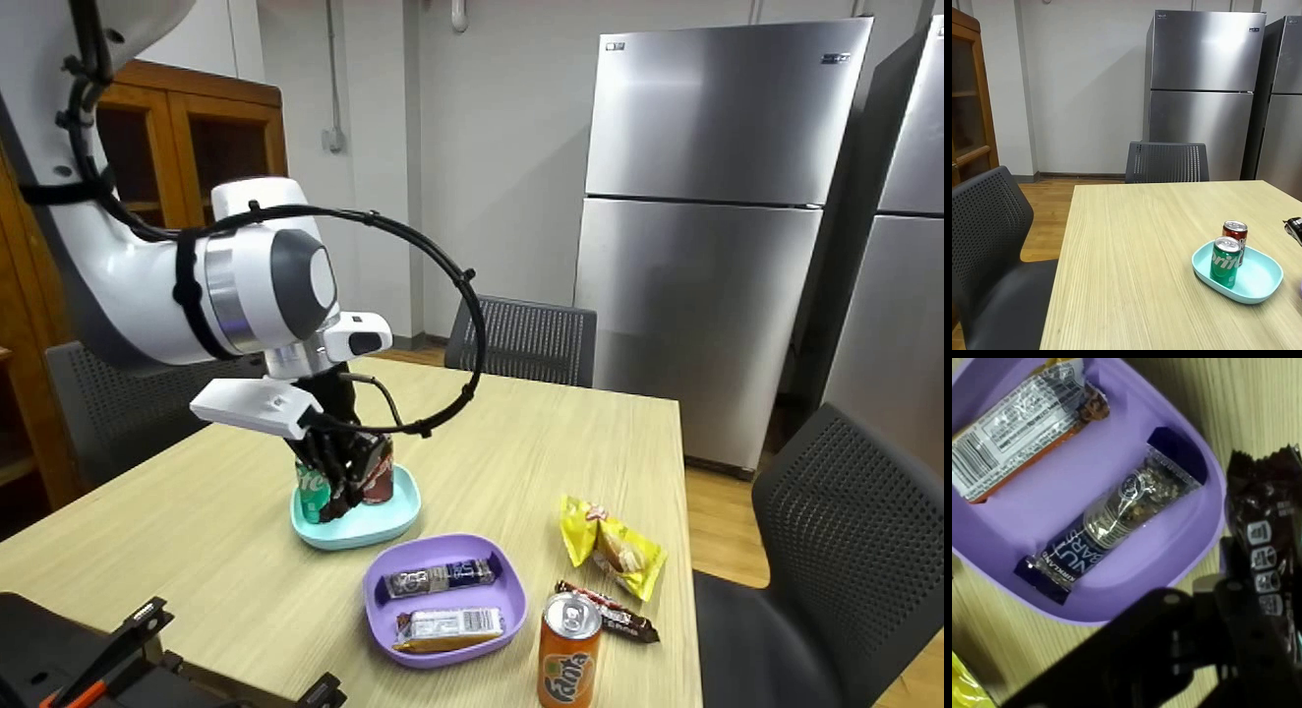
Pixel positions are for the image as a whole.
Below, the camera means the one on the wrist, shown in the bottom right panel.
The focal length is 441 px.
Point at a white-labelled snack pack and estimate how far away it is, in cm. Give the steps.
Pixel: (1014, 433)
Opposite edges: (1002, 398), (1042, 456)
Span in the image = sqrt((1042 - 1002)^2 + (456 - 398)^2) = 70 px
True span: about 4.0 cm
Distance = focal length * true span / span in the image = 441 * 4.0 / 70 = 25.2 cm
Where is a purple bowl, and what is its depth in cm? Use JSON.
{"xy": [1047, 491], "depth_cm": 31.1}
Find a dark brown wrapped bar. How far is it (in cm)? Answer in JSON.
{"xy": [1267, 493], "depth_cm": 14.5}
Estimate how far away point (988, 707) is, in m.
0.361
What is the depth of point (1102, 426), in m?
0.285
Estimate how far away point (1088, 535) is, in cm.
29.6
